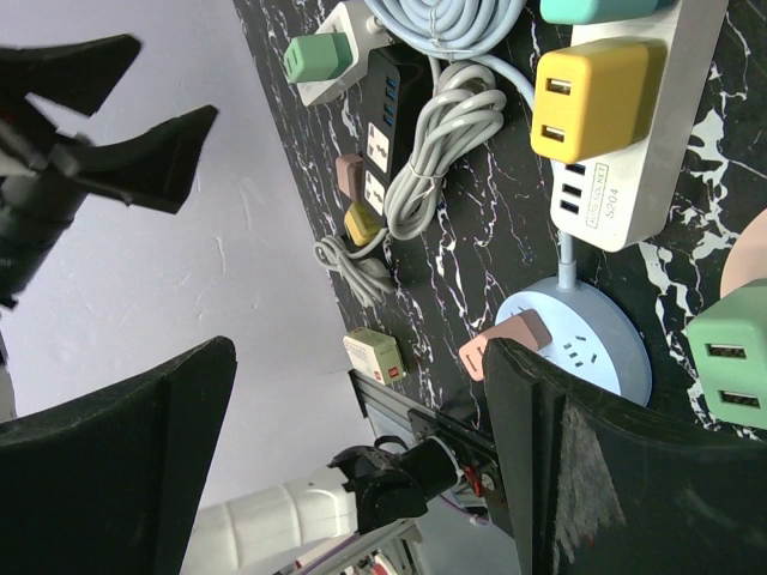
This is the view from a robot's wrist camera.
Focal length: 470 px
<question>Suppose a bug flipped the camera feed horizontally. Would the yellow adapter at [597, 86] then show up to the left or right of the green plug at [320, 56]?</question>
<answer>left</answer>
<question>Suppose the picture is mirrored left-to-right. Is the green plug then to the right or left of the yellow adapter?</question>
<answer>right</answer>
<question>If the green plug and the yellow adapter were towed in a line straight toward the camera, would the yellow adapter be in front?</question>
<answer>yes</answer>
